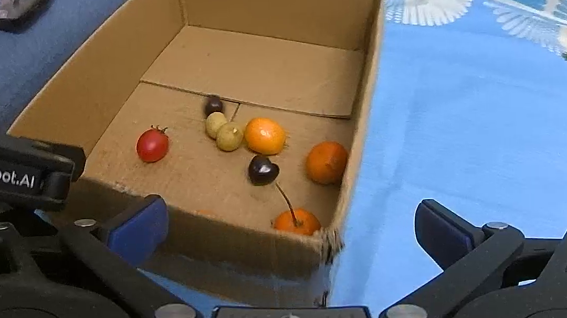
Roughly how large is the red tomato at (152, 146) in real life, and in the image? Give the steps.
True span ~ 3.2 cm
Opposite edges: (148, 129), (156, 161)
Span in the image = sqrt((156 - 148)**2 + (161 - 129)**2) = 33 px
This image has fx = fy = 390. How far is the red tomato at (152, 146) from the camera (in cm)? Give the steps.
Depth = focal length * true span / span in the image = 390 * 3.2 / 33 = 37.8 cm
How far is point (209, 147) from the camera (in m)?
0.401
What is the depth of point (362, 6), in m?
0.469
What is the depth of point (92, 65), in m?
0.376
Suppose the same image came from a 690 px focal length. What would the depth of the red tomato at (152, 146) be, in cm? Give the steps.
Depth = focal length * true span / span in the image = 690 * 3.2 / 33 = 66.9 cm
